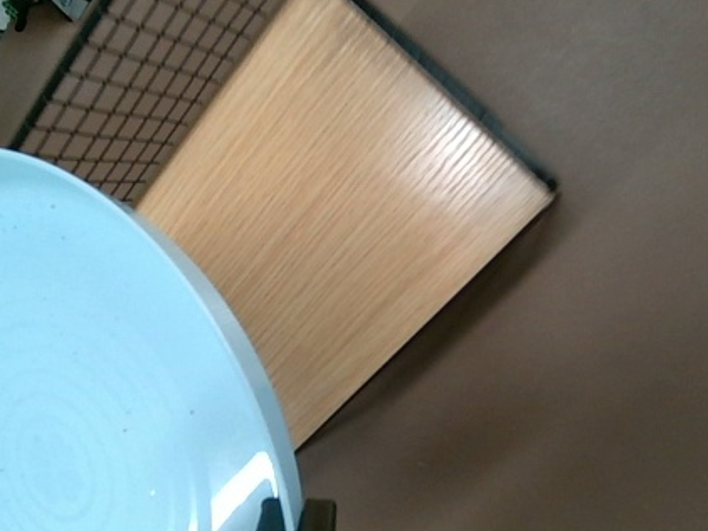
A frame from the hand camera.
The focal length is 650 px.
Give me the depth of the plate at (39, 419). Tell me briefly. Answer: That's 7.6in.
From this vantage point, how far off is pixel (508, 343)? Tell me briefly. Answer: Approximately 17.8in.
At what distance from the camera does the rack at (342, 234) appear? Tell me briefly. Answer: I'd say 12.2in.
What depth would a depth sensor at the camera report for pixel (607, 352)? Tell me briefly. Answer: That's 17.0in.
